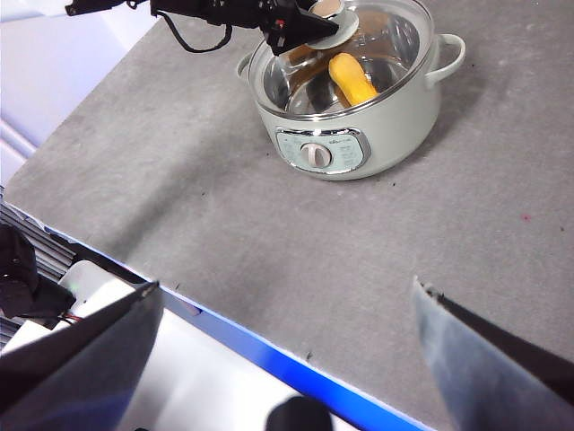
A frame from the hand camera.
Relative to the gripper, how far over to the left or right is the pot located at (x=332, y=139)? Round it. Tell me briefly.

0.05 metres right to line up with the pot.

How much does the wrist need to advance for the fingertips to be even with the pot? Round it. Answer in a sentence.

I'd say 0.35 metres.

